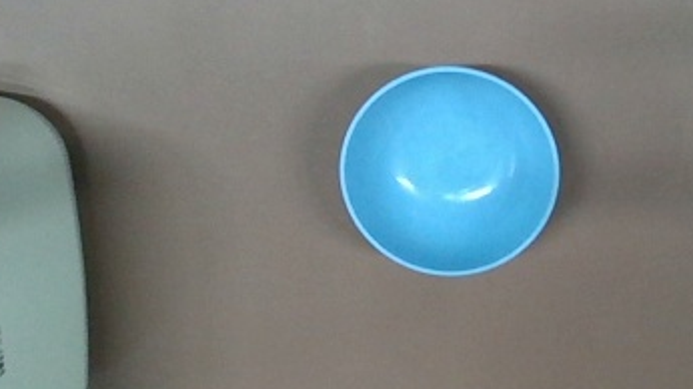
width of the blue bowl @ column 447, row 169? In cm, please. 13.9 centimeters
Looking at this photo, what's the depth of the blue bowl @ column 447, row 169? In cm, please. 52.2 centimeters
